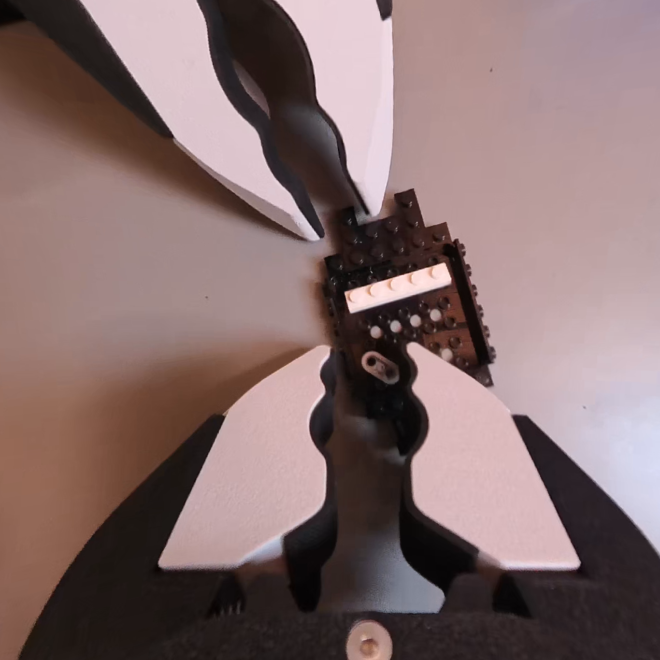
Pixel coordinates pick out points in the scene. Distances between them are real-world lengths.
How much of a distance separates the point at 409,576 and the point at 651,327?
0.131m

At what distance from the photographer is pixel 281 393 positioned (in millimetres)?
103

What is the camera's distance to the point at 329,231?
0.537 feet

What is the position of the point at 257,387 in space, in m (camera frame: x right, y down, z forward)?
(-0.019, 0.017, 0.106)

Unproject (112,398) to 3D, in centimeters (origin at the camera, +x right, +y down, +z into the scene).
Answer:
(-8.8, 3.0, 16.8)

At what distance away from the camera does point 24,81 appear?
199 mm

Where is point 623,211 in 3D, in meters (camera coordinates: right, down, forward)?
(0.113, -0.044, 0.145)

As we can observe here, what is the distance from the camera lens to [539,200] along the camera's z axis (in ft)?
0.496

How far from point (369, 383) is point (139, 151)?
0.138 metres

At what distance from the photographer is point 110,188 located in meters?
0.184

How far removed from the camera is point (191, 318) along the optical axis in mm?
168

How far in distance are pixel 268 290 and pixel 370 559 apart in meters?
0.113

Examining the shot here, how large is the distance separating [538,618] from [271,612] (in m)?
0.038

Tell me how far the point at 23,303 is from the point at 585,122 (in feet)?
0.789

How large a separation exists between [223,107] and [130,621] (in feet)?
0.413

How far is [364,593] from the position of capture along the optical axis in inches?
5.39

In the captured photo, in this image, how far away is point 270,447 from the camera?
0.278 ft

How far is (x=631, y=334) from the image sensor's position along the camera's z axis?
13.6cm
